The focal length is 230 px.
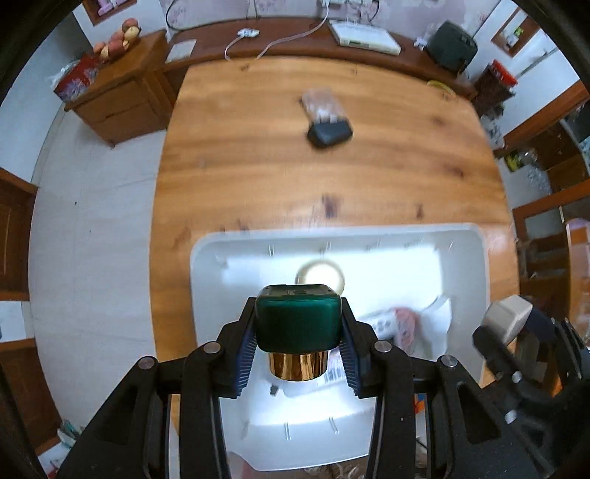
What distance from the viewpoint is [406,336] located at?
0.238m

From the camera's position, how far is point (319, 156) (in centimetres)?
28.0

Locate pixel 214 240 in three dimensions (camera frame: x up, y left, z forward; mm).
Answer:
(5, 63, 170)

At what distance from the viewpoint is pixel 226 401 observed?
19.2 cm

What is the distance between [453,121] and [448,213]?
226mm

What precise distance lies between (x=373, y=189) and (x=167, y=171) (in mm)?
277

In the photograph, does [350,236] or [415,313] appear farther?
[415,313]

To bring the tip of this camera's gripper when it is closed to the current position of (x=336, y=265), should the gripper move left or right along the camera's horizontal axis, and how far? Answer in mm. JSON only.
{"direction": "right", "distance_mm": 45}

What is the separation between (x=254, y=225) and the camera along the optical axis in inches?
10.20

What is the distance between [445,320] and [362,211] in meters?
0.184

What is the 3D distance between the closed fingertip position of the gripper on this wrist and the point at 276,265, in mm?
124

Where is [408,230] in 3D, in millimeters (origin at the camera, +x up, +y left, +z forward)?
(14, -101, 187)

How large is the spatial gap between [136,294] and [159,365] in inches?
39.80

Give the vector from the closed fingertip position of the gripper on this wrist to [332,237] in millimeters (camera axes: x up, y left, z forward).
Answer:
(42, -30, 56)

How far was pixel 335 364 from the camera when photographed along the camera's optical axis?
0.695ft

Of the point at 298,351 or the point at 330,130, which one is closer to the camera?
the point at 298,351

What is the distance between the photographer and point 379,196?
279 millimetres

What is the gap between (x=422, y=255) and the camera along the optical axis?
27.0 centimetres

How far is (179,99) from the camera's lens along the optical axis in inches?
10.92

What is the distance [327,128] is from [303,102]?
0.229ft

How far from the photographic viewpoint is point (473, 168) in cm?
31.1

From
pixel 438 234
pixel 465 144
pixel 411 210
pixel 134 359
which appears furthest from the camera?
pixel 134 359

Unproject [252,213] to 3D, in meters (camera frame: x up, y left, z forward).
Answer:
(0.039, 0.050, 0.261)

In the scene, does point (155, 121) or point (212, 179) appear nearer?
point (212, 179)

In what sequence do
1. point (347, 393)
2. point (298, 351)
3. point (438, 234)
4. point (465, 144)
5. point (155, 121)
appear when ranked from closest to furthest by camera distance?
point (298, 351) < point (438, 234) < point (347, 393) < point (465, 144) < point (155, 121)

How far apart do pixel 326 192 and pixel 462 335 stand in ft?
0.857

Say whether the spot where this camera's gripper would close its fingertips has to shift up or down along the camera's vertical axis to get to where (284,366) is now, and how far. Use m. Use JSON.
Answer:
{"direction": "down", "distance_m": 0.021}
